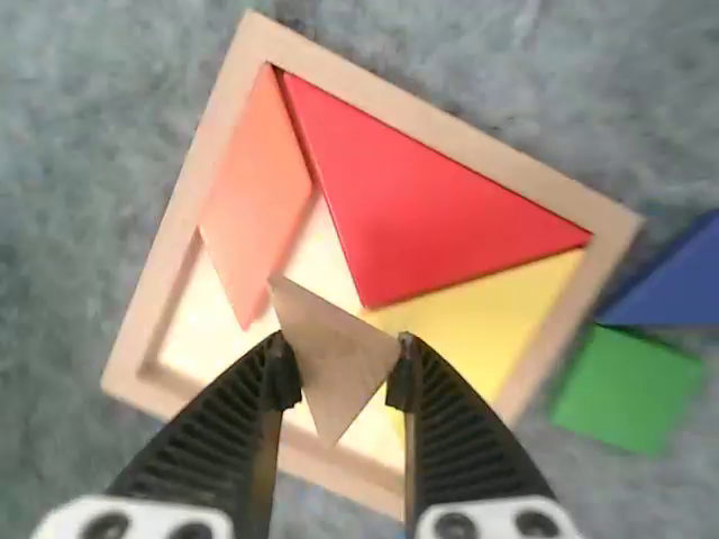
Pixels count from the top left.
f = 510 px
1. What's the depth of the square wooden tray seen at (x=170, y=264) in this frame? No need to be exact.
6 inches or so.
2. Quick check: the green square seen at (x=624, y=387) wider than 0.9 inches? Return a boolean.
True
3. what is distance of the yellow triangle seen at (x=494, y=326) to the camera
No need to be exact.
That's 6 inches.
